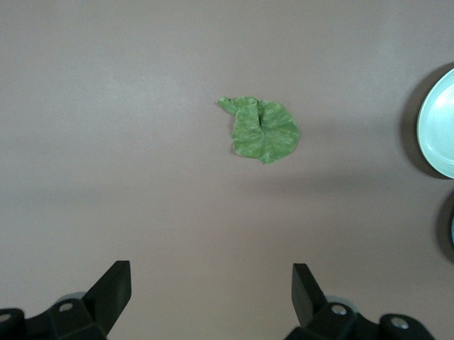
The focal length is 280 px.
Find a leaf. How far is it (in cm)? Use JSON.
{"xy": [265, 134], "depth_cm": 46.3}
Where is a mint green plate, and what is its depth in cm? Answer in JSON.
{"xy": [435, 120], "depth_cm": 45.3}
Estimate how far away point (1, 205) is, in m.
0.518
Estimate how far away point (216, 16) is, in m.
0.438
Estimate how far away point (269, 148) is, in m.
0.469
